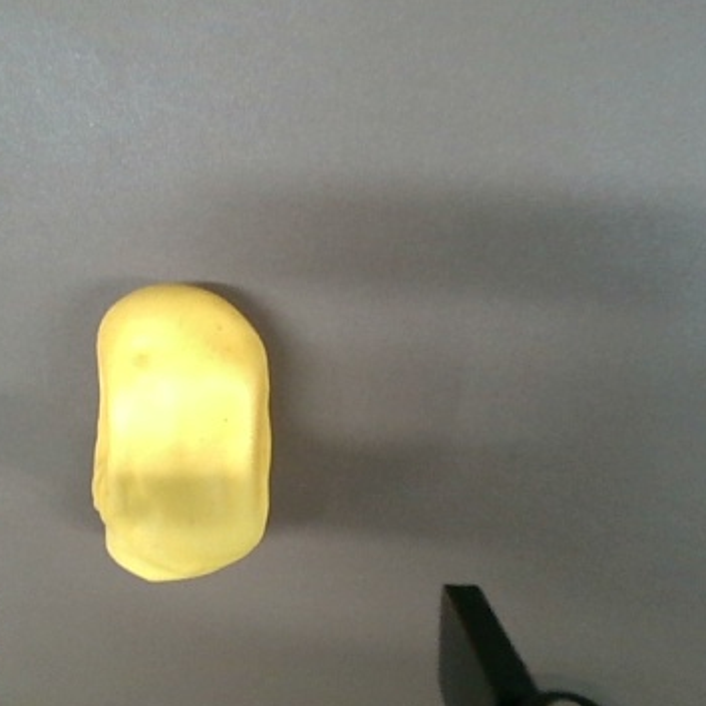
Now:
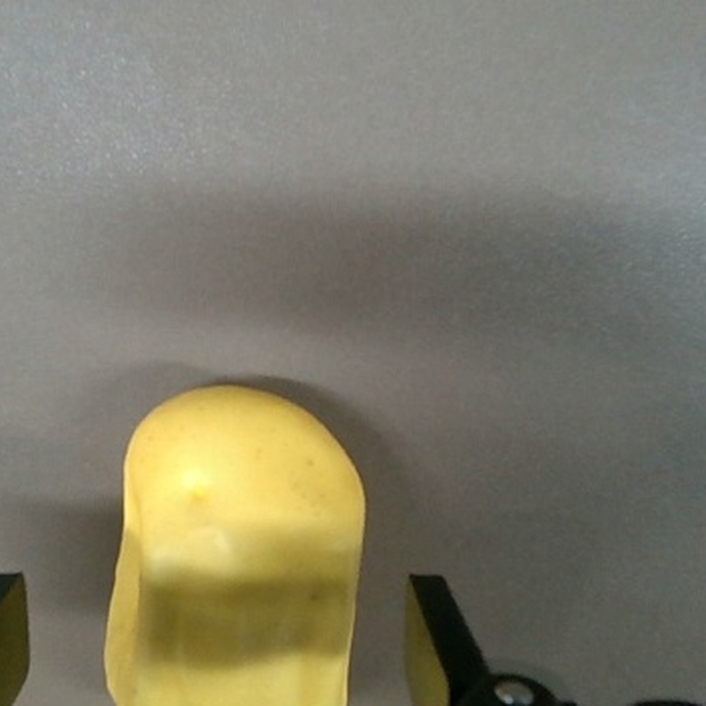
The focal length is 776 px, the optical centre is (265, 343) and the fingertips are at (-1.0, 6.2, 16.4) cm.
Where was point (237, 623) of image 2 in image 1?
[176, 444]
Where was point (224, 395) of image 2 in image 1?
[161, 288]
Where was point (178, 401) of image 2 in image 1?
[131, 294]
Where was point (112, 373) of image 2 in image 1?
[86, 288]
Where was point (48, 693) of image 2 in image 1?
[49, 533]
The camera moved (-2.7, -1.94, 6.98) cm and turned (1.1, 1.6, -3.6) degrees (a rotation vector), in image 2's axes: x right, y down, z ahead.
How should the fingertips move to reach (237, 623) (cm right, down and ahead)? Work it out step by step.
In image 1: (176, 444)
Lens distortion: small
With the camera's turn undone = (176, 444) rotated by (-1.1, -1.6, 3.6) degrees = (147, 453)
Parallax in y = 453 − 623 = -170 px
Pixels from centre = 453 − 343 = 110 px
Depth = (focal length × move down − pixels from centre × move ahead) / parallax = (776 × (-1.94) − 110 × 6.98) / (-170) = (-1505.44 − 767.8) / (-170) = -2273.24 / (-170) = 13.4 cm
Right of the camera = (x − centre x) × depth / focal length = (237 − 265) × 13.4 / 776 = -0.5 cm
Down from the camera = (y − centre y) × depth / focal length = (623 − 343) × 13.4 / 776 = 4.8 cm
From the fingertips = (right, down, depth) − fingertips = (-0.5, 4.8, 13.4) − (-1.0, 6.2, 16.4) = (0.5, -1.4, -3.0) cm
Would closing now pinch that exact spot? maybe
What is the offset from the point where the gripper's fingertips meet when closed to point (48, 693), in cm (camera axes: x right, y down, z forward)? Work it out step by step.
In image 1: (49, 533)
Lens distortion: small
With the camera's turn undone = (49, 533) rotated by (-1.1, -1.6, 3.6) degrees = (12, 536)
Parallax in y = 536 − 693 = -157 px
Pixels from centre = 536 − 343 = 193 px
Depth = (focal length × move down − pixels from centre × move ahead) / parallax = (776 × (-1.94) − 193 × 6.98) / (-157) = (-1505.44 − 1347.14) / (-157) = -2852.58 / (-157) = 18.2 cm
Right of the camera = (x − centre x) × depth / focal length = (48 − 265) × 18.2 / 776 = -5.1 cm
Down from the camera = (y − centre y) × depth / focal length = (693 − 343) × 18.2 / 776 = 8.2 cm
From the fingertips = (right, down, depth) − fingertips = (-5.1, 8.2, 18.2) − (-1.0, 6.2, 16.4) = (-4.1, 2.0, 1.8) cm
Would closing now pinch that exact spot? no
